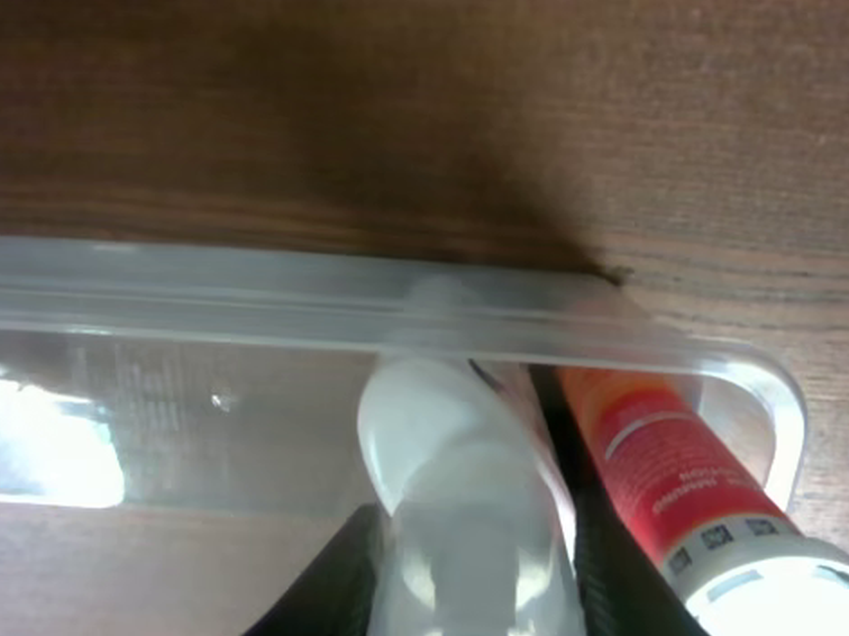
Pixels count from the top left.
Fingertips to the white cap, what's the distance?
[a] 2.3 centimetres
[b] 4.9 centimetres
[b] 4.9 centimetres
From the fingertips, how far forward (along the gripper axis) is the container seen at (170, 359)?
[a] 12.5 centimetres
[b] 4.5 centimetres
[c] 7.5 centimetres
[a] 12.5 centimetres
Estimate how far the container seen at (170, 359) sits to the left or right of the gripper tips.
[a] 11.1 centimetres left
[b] 11.1 centimetres right
[a] 11.1 centimetres left
